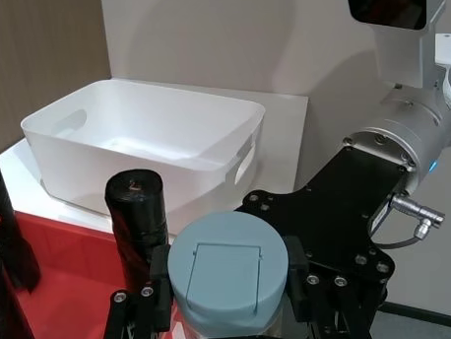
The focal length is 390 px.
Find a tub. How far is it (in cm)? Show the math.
Location: (225, 268)
Endpoints: (169, 274), (287, 274)
Size in pixels = 287 - 169 = 118 px
True size: about 4.8 cm
Depth = focal length * true size / size in pixels = 390 * 4.8 / 118 = 15.9 cm
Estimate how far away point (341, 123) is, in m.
0.893
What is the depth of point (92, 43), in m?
0.896
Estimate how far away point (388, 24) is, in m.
0.205
